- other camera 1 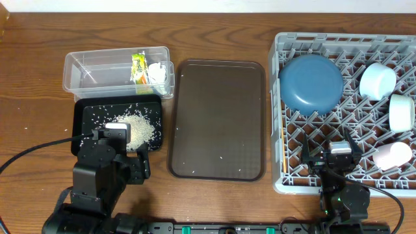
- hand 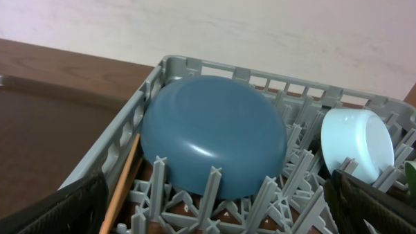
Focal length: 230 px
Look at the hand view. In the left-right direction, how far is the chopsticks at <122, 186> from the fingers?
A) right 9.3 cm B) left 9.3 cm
B)
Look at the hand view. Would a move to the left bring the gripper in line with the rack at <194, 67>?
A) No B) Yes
B)
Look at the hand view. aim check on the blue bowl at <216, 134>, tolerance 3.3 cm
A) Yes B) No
B)
